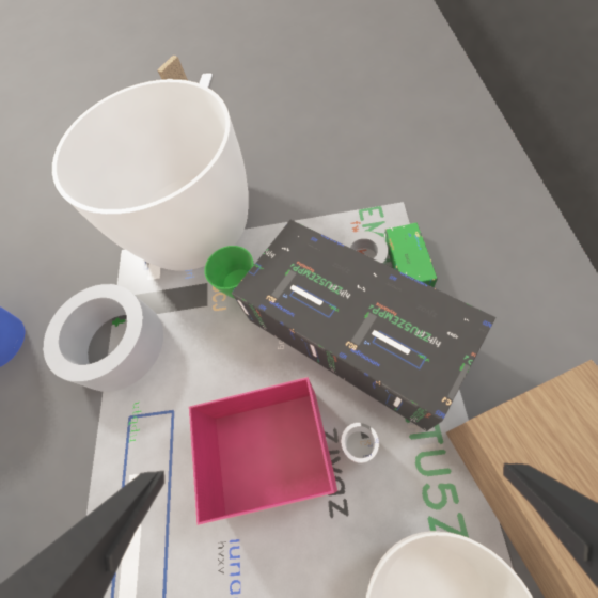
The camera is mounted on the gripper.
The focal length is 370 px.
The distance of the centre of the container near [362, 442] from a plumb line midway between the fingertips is 3 centimeters.
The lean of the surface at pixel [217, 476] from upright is 1°.
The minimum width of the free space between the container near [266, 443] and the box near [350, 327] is 3 centimeters.
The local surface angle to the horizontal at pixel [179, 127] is 85°.
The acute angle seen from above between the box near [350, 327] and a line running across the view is 35°.
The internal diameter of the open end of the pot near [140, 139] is 18 centimeters.
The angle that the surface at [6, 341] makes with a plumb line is 6°.
